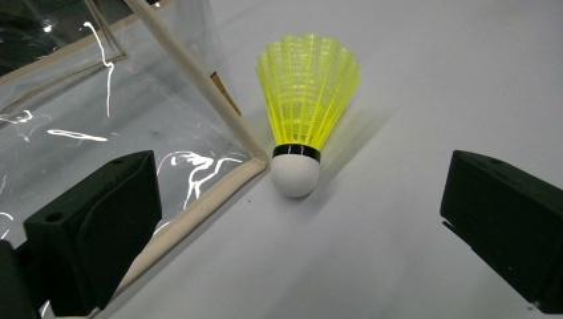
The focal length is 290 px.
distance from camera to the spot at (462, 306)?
0.114 m.
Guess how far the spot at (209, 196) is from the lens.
0.158 m.
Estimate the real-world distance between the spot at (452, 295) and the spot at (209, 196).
0.123 m.
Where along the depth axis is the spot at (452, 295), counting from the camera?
0.117 m.
